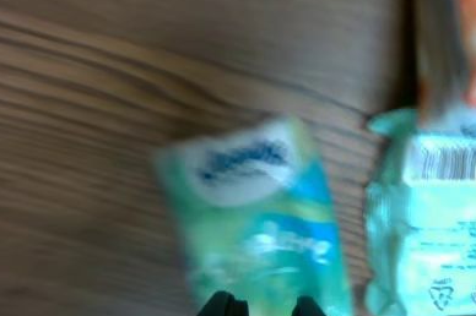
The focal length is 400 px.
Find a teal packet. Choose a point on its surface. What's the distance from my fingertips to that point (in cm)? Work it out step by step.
Where the fingertips would meet: at (261, 315), depth ≈ 9.5 cm
Teal packet: at (243, 178), depth ≈ 14.5 cm
Forward = object depth − fingertip depth = 14.5 − 9.5 = 5.0 cm
Right of the fingertips ≈ -0.7 cm
Down from the fingertips ≈ -3.2 cm
Straight-line distance = √(forward² + right² + down²) = √(5.0² + (-0.7)² + (-3.2)²) = 6.0 cm
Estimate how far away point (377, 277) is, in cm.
15.9
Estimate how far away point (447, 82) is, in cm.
12.0
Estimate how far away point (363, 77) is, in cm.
15.3
